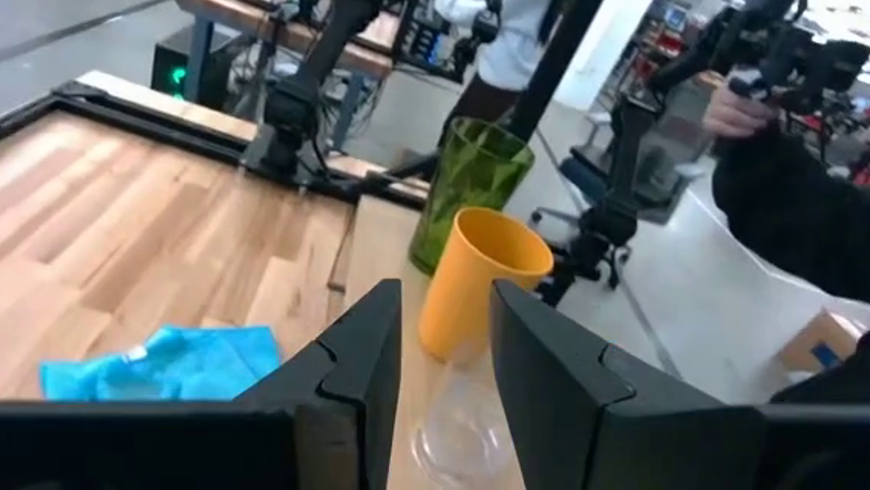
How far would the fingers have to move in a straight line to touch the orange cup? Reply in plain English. Close to 11.5 in.
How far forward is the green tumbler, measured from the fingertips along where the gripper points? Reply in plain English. Around 14.5 in to go.
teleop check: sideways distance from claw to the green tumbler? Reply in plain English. Approximately 2.5 in to the right.
